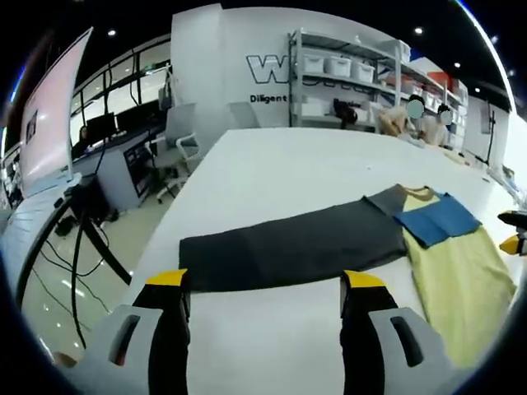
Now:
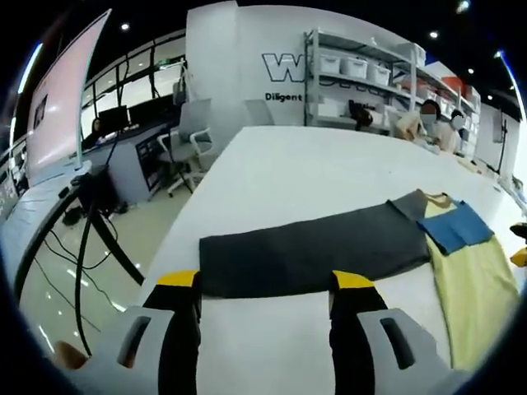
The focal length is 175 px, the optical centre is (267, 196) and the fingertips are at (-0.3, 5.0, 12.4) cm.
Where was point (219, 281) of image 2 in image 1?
[204, 279]
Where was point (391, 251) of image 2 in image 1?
[363, 246]
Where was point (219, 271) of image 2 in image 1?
[202, 270]
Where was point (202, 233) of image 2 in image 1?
[184, 234]
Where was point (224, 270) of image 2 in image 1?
[204, 267]
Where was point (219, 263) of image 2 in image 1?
[198, 262]
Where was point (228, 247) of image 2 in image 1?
[207, 247]
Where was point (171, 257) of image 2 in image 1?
[155, 259]
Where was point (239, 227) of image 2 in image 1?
[217, 228]
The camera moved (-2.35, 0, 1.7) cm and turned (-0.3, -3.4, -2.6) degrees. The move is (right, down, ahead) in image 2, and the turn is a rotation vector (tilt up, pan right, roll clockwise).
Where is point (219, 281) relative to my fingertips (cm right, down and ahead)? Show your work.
Match in image 1: (204, 279)
Lens distortion: too large to triangulate
Depth: about 16.4 cm
Right of the camera: about -5.0 cm
Down from the camera: about 8.8 cm
From the fingertips = (right, down, depth) - fingertips = (-5.0, 8.8, 16.4) - (-0.3, 5.0, 12.4) = (-4.7, 3.8, 4.0) cm
Between the fingers? no
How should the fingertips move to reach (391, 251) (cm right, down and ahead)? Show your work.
Match in image 1: (363, 246)
Lens distortion: too large to triangulate
Depth: about 18.0 cm
Right of the camera: about 16.3 cm
Down from the camera: about 7.2 cm
From the fingertips = (right, down, depth) - fingertips = (16.3, 7.2, 18.0) - (-0.3, 5.0, 12.4) = (16.6, 2.2, 5.6) cm
Between the fingers? no
